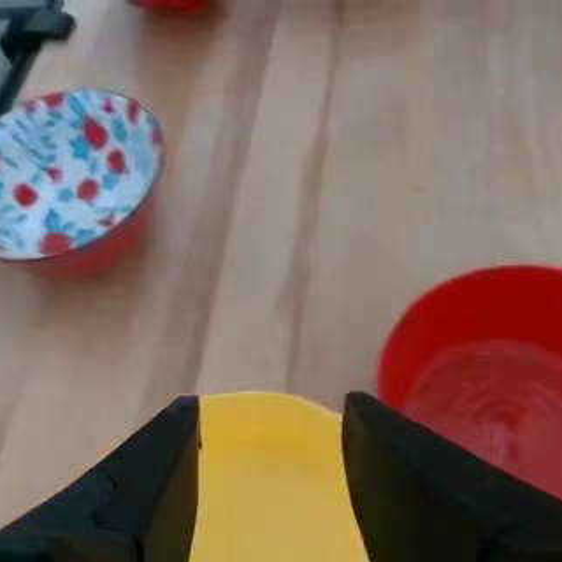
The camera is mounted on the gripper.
The axial distance from the jaws to the red bowl at (538, 366) is 0.13 meters.
Compared with the jaws, the red bowl at (538, 366) is off to the right.
